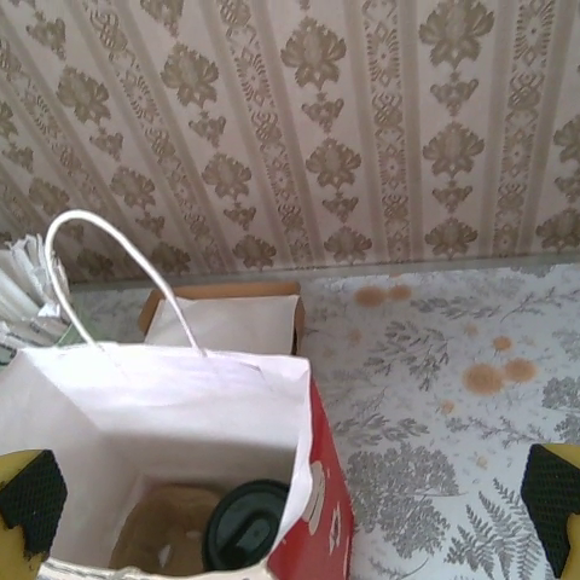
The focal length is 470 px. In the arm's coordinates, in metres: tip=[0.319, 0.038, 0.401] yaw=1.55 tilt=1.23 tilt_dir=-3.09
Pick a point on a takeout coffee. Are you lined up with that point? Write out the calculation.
Takeout coffee: pixel (249, 526)
Spot straight below the gripper: below the image
Offset right in the image ≈ -0.091 m
Offset up in the image ≈ 0.081 m
Image right, in the arm's axes = (cos(yaw), sin(yaw)) = (cos(1.55), sin(1.55)) = (0.021, 1.000)
Image up, in the arm's axes = (-sin(yaw), cos(yaw)) = (-1.000, 0.021)
Move = offset right * image right + offset up * image up = -0.091 * (0.021, 1.000) + 0.081 * (-1.000, 0.021) = (-0.083, -0.089) m
Target = tip + move = (0.319, 0.038) + (-0.083, -0.089) = (0.236, -0.051) m
Distance to move = sqrt((-0.083)^2 + (-0.089)^2) = 0.122 m
Lined up (within 0.02 m)? 0.122 >= 0.02, so no
